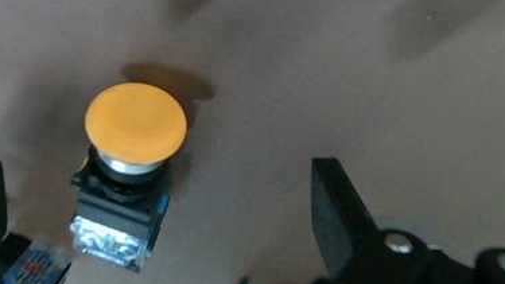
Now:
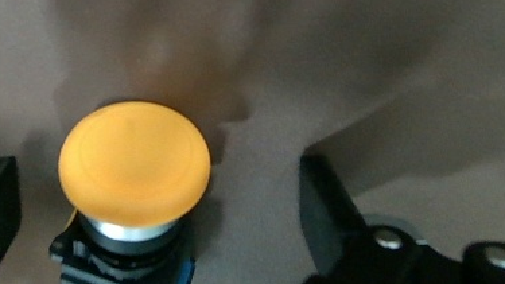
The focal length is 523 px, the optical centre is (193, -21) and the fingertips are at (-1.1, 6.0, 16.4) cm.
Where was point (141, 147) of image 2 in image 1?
[140, 113]
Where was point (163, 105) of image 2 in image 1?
[157, 86]
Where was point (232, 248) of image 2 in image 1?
[196, 189]
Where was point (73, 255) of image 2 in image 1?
[88, 185]
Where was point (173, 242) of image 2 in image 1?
[157, 179]
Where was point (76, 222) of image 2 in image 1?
[90, 163]
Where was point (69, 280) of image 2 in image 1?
[84, 203]
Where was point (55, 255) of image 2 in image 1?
[75, 185]
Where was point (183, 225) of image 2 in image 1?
[165, 167]
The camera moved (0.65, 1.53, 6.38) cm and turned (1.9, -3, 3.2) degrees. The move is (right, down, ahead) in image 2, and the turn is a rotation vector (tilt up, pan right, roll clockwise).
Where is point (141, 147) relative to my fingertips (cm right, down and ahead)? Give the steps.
Match in image 1: (140, 113)
Lens distortion: small
With the camera's turn undone = (140, 113) rotated by (-1.9, 3, -3.2) degrees = (175, 133)
Shift in x = 175 - 141 = 34 px
Pixels from centre = 175 - 193 = -18 px
Depth = (focal length * move right - pixels from centre * move ahead) / shift = (523 * 0.65 - (-18) * 6.38) / 34 = (339.95 - (-114.84)) / 34 = 454.79 / 34 = 13.4 cm
Right of the camera = (x - centre x) * depth / focal length = (141 - 193) * 13.4 / 523 = -1.3 cm
Down from the camera = (y - centre y) * depth / focal length = (147 - (-21)) * 13.4 / 523 = 4.3 cm
From the fingertips = (right, down, depth) - fingertips = (-1.3, 4.3, 13.4) - (-1.1, 6.0, 16.4) = (-0.2, -1.7, -3.0) cm
Would the fingertips close on that exact spot? no
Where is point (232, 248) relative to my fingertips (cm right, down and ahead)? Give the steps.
Match in image 1: (196, 189)
Lens distortion: small
With the camera's turn undone = (196, 189) rotated by (-1.9, 3, -3.2) degrees = (236, 209)
Shift in y = 209 - 248 = -39 px
Pixels from centre = 209 - (-21) = 230 px
Depth = (focal length * move down - pixels from centre * move ahead) / shift = (523 * 1.53 - 230 * 6.38) / (-39) = (800.19 - 1467.4) / (-39) = -667.21 / (-39) = 17.1 cm
Right of the camera = (x - centre x) * depth / focal length = (232 - 193) * 17.1 / 523 = 1.3 cm
Down from the camera = (y - centre y) * depth / focal length = (248 - (-21)) * 17.1 / 523 = 8.8 cm
From the fingertips = (right, down, depth) - fingertips = (1.3, 8.8, 17.1) - (-1.1, 6.0, 16.4) = (2.4, 2.8, 0.7) cm
Would the fingertips close on that exact spot? no
